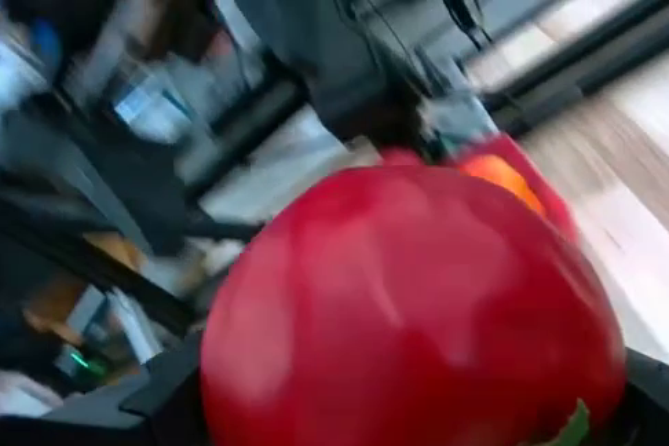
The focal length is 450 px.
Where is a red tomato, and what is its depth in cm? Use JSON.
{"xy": [413, 342], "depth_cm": 5.7}
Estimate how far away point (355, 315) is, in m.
0.060
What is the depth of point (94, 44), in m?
0.162
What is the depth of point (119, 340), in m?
0.648
